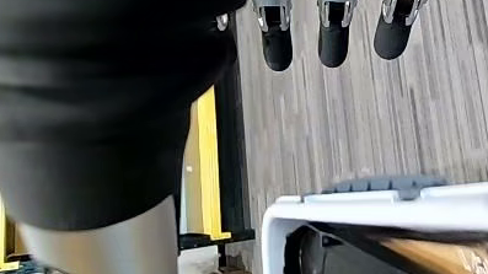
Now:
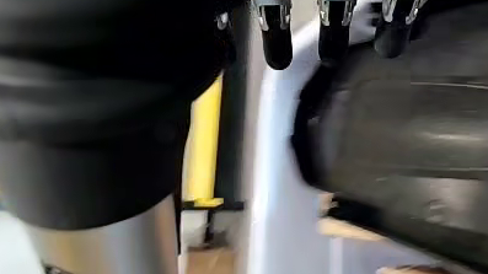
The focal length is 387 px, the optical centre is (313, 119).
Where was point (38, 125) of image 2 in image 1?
on the gripper
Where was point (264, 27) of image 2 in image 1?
on the gripper
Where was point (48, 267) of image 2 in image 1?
on the gripper
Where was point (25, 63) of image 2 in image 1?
on the gripper
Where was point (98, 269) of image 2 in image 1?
on the gripper
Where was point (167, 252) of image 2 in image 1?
on the gripper
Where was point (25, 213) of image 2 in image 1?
on the gripper
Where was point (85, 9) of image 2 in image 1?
on the gripper
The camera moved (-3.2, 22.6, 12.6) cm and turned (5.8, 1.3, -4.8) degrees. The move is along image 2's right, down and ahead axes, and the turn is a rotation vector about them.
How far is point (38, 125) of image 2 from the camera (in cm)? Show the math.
In image 1: it moves with the camera, so can't triangulate
Depth by eye ≈ 4.9 cm
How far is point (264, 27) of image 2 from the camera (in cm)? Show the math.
In image 1: it moves with the camera, so can't triangulate
Depth by eye ≈ 17.6 cm
